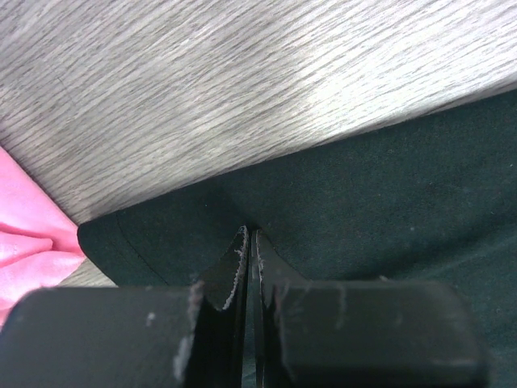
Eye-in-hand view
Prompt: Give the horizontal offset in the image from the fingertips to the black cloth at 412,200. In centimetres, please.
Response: It's 6.9 centimetres right.

